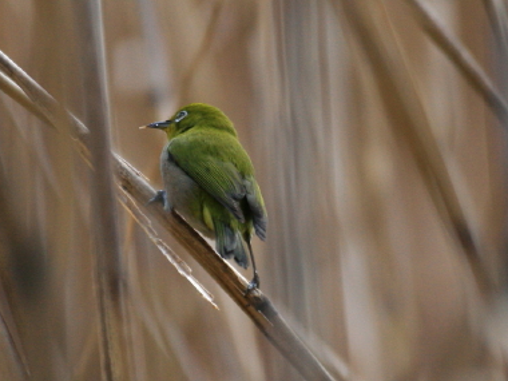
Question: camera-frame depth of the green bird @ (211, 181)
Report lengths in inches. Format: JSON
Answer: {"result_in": 23.6}

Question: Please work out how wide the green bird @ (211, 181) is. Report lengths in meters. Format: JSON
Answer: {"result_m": 0.051}

